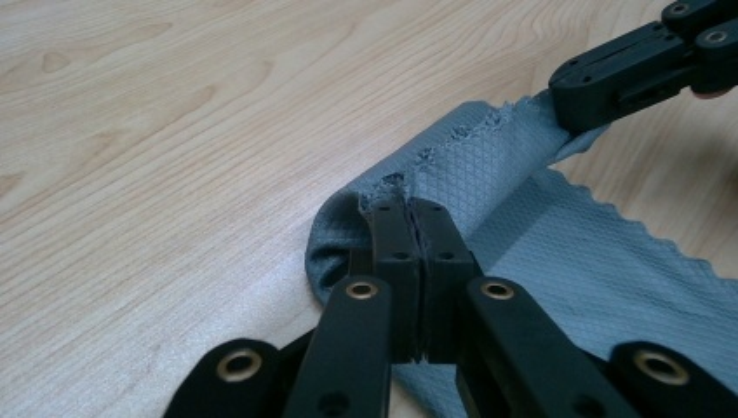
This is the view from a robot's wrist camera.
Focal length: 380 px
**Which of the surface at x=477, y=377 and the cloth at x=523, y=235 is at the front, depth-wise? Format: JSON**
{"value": "surface at x=477, y=377"}

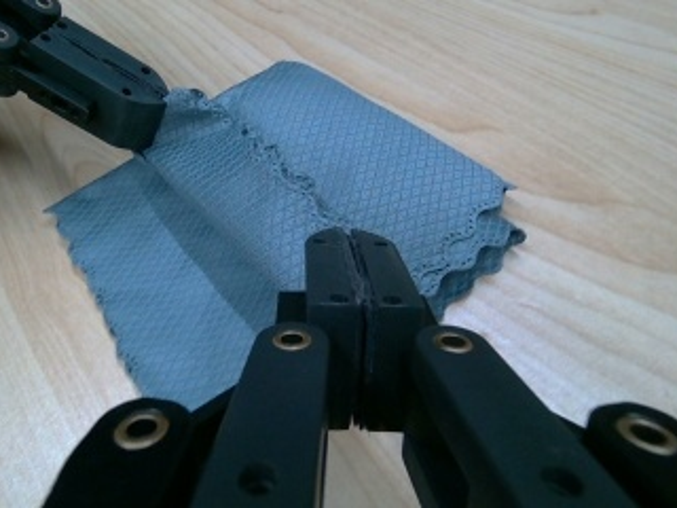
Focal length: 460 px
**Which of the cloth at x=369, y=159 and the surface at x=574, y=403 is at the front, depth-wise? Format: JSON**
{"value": "surface at x=574, y=403"}

